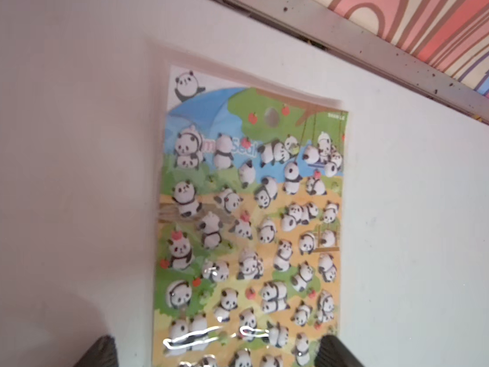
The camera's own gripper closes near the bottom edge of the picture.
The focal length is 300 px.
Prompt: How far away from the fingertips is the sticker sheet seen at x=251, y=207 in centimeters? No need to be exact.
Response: 5cm

